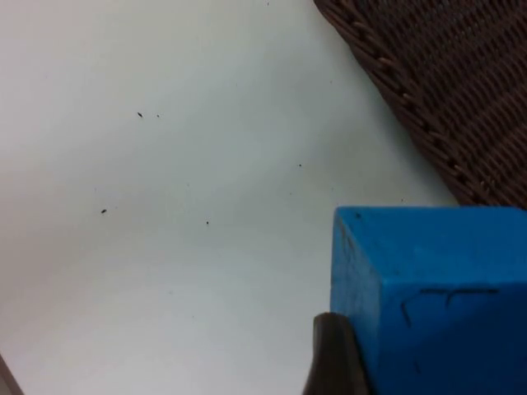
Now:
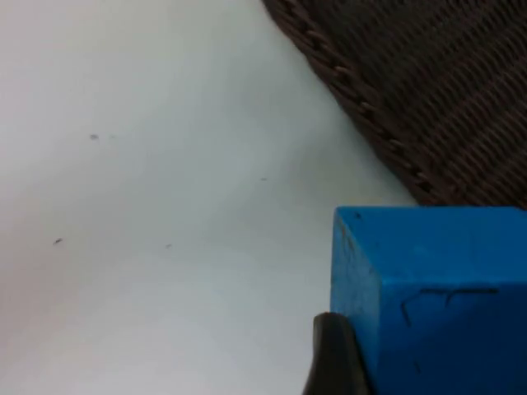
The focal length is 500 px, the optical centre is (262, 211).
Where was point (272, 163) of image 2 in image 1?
[305, 151]
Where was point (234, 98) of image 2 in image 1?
[271, 86]
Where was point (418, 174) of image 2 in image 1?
[455, 167]
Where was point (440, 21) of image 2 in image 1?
[476, 22]
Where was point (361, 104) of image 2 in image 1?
[403, 95]
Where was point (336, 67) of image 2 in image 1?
[380, 59]
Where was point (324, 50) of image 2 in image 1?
[370, 41]
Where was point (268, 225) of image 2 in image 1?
[299, 212]
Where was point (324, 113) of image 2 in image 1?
[358, 105]
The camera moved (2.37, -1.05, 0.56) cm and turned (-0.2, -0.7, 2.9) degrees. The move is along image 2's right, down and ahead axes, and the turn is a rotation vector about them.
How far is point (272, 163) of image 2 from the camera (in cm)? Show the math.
In image 1: (305, 151)
Lens distortion: small
Without the rotation = (305, 151) rotated by (0.2, 0.7, -2.9) degrees = (308, 147)
Parallax in x = 308 - 272 = 36 px
Pixels from centre = 308 - 262 = 46 px
Depth = (focal length × move right - pixels from centre × move ahead) / parallax = (500 × 2.37 - 46 × 0.56) / 36 = (1185 - 25.76) / 36 = 1159.24 / 36 = 32.2 cm
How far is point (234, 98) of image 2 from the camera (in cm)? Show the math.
In image 1: (271, 86)
Lens distortion: small
Without the rotation = (271, 86) rotated by (0.2, 0.7, -2.9) degrees = (271, 84)
Parallax in x = 271 - 234 = 37 px
Pixels from centre = 271 - 262 = 9 px
Depth = (focal length × move right - pixels from centre × move ahead) / parallax = (500 × 2.37 - 9 × 0.56) / 37 = (1185 - 5.04) / 37 = 1179.96 / 37 = 31.9 cm
